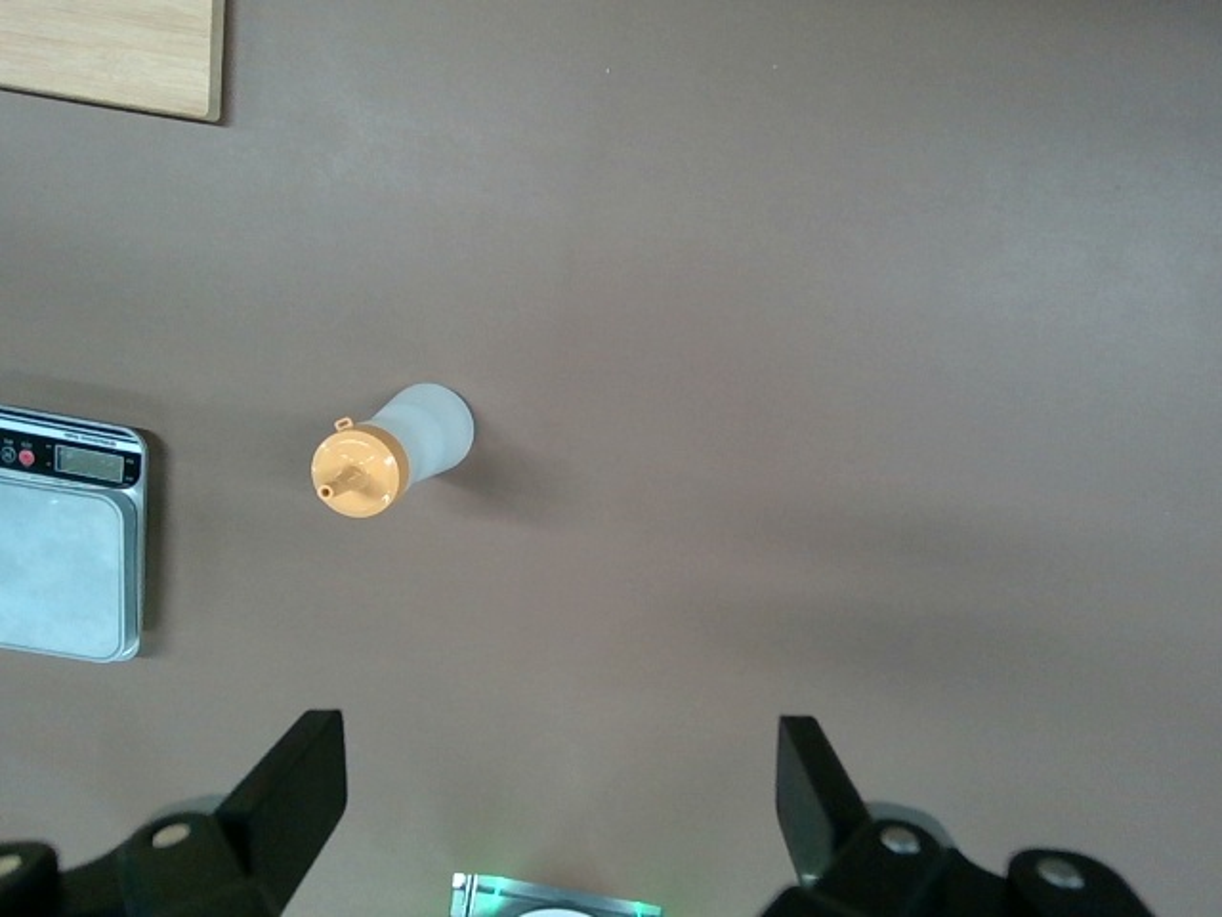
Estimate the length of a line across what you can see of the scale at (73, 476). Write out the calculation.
True size: about 19.7 cm
Opposite edges: (73, 419), (73, 658)
Apparent size = 658 - 419 = 239 px
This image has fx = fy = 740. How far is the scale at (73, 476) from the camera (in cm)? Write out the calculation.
Depth = focal length * true size / apparent size = 740 * 19.7 / 239 = 61.0 cm
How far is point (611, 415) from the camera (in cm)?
58.0
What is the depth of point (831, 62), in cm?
51.8
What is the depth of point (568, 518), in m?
0.60
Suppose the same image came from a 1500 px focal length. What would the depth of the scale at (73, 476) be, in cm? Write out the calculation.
Depth = focal length * true size / apparent size = 1500 * 19.7 / 239 = 123.6 cm
